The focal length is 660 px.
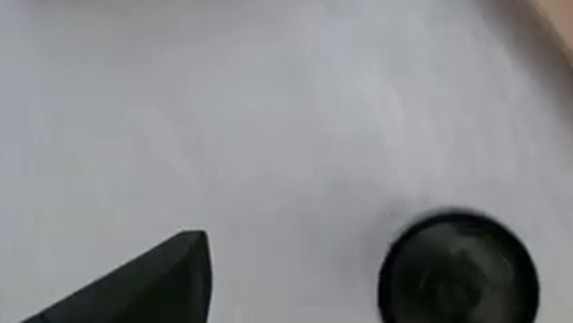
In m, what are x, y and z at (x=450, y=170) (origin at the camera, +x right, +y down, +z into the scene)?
(0.096, 0.005, 0.372)

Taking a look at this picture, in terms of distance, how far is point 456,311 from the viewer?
8.57 inches

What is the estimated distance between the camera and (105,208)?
39.4 cm

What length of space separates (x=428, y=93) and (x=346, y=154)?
6.0 cm

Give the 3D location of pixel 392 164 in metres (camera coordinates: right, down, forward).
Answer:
(0.062, 0.002, 0.376)

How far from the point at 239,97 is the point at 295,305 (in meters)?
0.12

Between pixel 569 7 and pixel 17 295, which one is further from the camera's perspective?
pixel 17 295

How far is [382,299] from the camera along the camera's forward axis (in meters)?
0.22

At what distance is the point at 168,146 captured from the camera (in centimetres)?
39.2

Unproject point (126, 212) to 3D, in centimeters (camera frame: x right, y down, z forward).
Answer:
(-9.2, 3.0, 39.2)

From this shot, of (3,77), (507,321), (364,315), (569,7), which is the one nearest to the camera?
(507,321)

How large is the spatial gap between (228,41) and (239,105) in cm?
3.9

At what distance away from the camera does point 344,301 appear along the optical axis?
1.229ft

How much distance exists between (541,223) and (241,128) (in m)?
0.18

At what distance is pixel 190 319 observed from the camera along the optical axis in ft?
0.31

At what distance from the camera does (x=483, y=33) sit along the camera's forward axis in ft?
1.23

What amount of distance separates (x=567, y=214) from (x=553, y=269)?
0.106 feet

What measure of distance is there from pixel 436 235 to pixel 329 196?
6.30 inches

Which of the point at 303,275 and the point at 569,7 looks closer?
the point at 569,7

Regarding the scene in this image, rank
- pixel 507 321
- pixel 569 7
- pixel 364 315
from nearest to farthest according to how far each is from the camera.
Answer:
pixel 507 321 → pixel 569 7 → pixel 364 315

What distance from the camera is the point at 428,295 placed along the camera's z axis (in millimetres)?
219

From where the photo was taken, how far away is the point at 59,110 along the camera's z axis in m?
0.40
